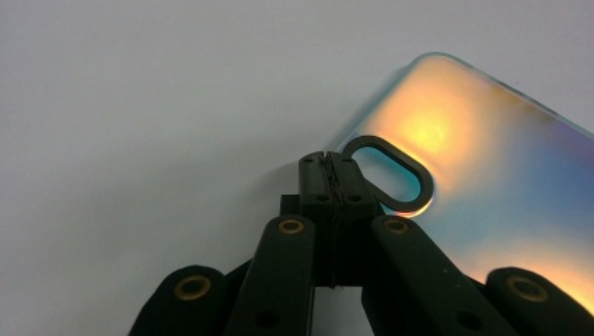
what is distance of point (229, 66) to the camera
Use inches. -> 5in
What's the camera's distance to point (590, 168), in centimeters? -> 11cm
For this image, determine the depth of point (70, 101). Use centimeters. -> 13cm
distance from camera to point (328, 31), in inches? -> 6in
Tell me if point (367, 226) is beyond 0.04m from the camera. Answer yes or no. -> Yes
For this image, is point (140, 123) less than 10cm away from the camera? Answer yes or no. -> No
